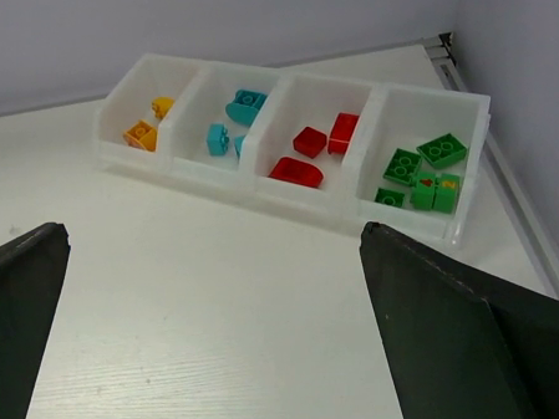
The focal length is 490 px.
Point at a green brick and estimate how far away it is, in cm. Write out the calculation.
Position in the image: (443, 151)
Edges: (426, 160), (461, 143)
Apparent span = √((461 − 426)² + (160 − 143)²) = 39 px
Actual span ≈ 4.7 cm
Depth = focal length × actual span ÷ apparent span = 490 × 4.7 ÷ 39 = 59.1 cm
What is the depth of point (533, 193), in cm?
56.8
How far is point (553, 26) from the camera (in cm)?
49.3
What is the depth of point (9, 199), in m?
0.713
